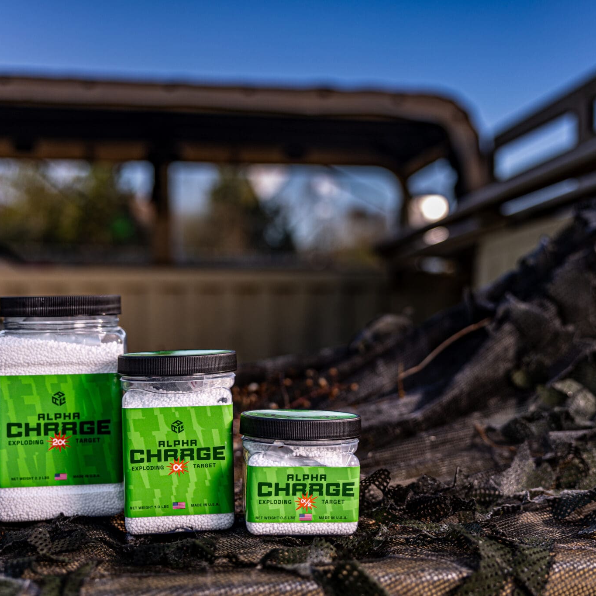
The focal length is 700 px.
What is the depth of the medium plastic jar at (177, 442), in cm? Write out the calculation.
Edges: (176, 350), (185, 530)
Actual span ≈ 16.2 cm
Apparent span = sqrt((185 - 176)^2 + (530 - 350)^2) = 180 px
Depth = focal length * actual span / apparent span = 700 * 16.2 / 180 = 63.0 cm
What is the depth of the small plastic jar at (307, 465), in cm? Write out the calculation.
Edges: (300, 409), (300, 535)
Actual span ≈ 11.0 cm
Apparent span = 535 - 409 = 126 px
Depth = focal length * actual span / apparent span = 700 * 11.0 / 126 = 61.1 cm
